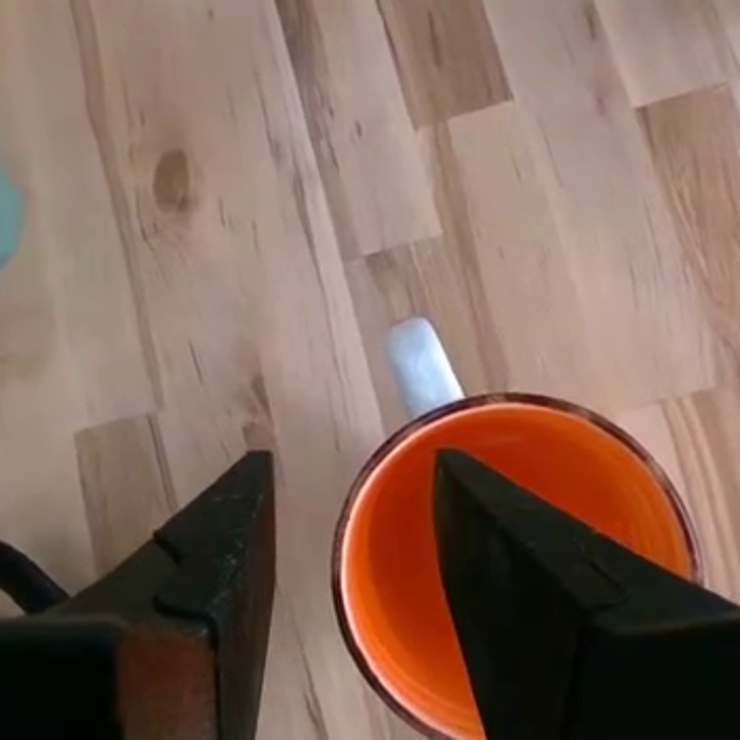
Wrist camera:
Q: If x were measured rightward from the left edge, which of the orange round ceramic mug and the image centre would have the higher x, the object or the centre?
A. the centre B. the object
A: B
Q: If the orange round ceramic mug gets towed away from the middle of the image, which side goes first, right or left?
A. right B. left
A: A
